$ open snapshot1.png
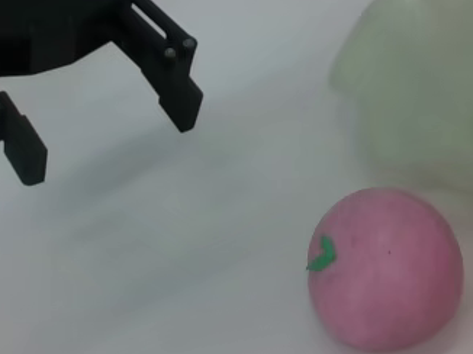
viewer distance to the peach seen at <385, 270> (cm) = 33.9
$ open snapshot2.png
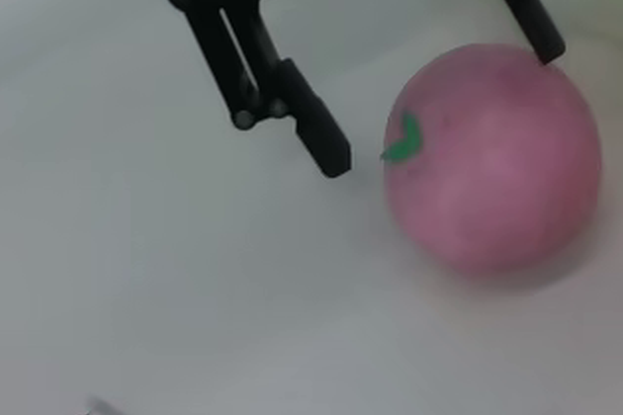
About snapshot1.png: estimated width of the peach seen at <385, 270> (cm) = 6.2
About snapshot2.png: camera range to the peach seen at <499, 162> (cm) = 32.9
